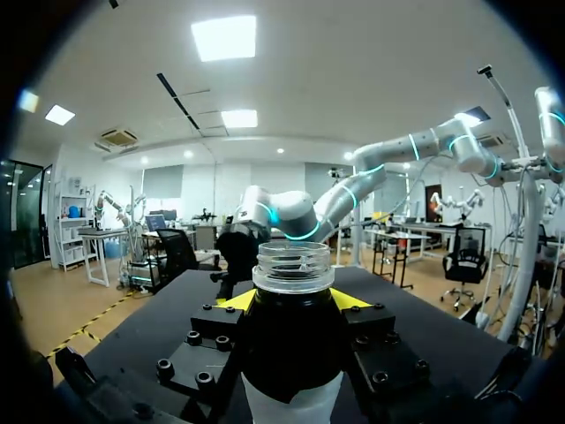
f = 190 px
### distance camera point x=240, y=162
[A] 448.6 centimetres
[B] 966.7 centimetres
[A]

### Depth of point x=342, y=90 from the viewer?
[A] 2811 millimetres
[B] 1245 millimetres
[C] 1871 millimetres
[C]

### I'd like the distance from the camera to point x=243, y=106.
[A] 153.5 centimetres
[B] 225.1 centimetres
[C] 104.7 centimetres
[B]

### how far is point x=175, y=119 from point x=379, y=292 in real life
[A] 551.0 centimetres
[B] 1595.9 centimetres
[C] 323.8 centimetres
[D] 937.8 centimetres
[C]

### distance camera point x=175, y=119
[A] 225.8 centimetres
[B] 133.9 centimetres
[A]

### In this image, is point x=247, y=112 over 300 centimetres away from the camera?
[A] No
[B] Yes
[A]

